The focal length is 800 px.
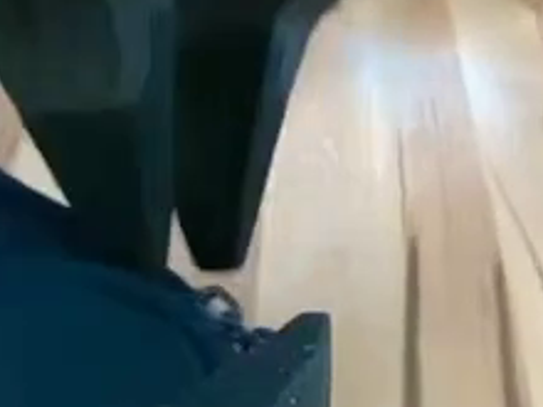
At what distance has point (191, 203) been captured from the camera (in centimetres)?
19.5

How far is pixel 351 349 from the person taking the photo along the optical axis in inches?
10.80

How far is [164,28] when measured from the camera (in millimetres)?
155

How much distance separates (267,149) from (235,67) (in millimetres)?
20

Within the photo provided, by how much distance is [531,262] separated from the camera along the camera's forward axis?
0.29 metres

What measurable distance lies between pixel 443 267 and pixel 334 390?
65 millimetres

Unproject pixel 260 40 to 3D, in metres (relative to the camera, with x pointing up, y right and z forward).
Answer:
(0.037, -0.002, 0.185)

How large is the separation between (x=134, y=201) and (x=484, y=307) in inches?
6.42

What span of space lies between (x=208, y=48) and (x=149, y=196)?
0.05m

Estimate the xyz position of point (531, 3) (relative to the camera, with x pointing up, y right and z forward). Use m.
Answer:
(0.105, 0.137, 0.408)

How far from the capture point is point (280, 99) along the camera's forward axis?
0.19 metres

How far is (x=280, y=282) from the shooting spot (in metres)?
0.29

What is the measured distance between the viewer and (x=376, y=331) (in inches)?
10.94

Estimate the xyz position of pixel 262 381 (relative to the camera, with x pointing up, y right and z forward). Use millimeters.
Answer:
(-18, -1, 83)

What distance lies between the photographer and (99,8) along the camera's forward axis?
0.15 m

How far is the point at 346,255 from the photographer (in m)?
0.30
